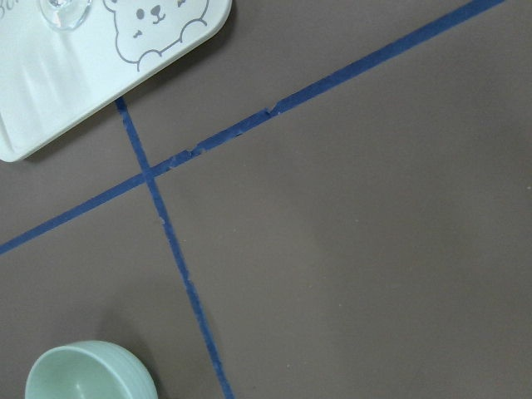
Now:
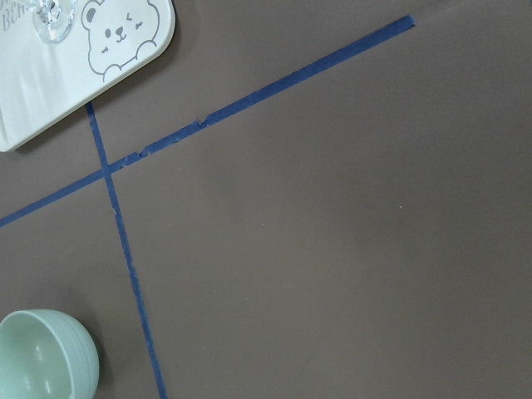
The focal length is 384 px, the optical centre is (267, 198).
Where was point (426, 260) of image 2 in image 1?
out of view
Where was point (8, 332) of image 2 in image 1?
[44, 371]
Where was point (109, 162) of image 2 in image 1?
[151, 164]
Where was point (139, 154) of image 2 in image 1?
[190, 152]
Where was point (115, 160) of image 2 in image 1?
[160, 162]
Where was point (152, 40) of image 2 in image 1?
[201, 18]
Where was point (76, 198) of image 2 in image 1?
[109, 208]
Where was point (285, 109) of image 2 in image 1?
[378, 88]
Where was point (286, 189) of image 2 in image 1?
[384, 179]
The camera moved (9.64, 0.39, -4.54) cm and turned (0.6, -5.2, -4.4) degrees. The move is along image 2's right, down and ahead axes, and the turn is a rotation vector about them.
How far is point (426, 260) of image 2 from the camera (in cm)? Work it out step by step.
In image 1: out of view, so can't triangulate
Depth ≈ 27.3 cm
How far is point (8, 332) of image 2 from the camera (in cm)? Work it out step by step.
In image 1: (44, 371)
Lens distortion: small
With the camera's turn undone = (44, 371) rotated by (-0.6, 5.2, 4.4) degrees = (76, 352)
Parallax in x = 76 - 8 = 68 px
Pixels from centre = 76 - 267 = -191 px
Depth = (focal length * move right - pixels from centre * move ahead) / parallax = (384 * 9.64 - (-191) * (-4.54)) / 68 = (3701.76 - 867.14) / 68 = 2834.62 / 68 = 41.7 cm
